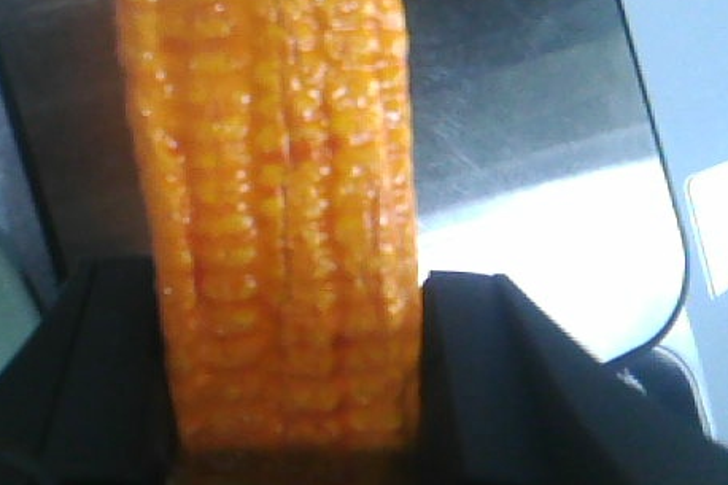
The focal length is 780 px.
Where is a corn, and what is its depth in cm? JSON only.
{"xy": [264, 35], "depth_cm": 8.8}
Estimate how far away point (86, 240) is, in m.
0.14
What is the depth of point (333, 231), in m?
0.09
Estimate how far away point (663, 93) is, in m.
0.24
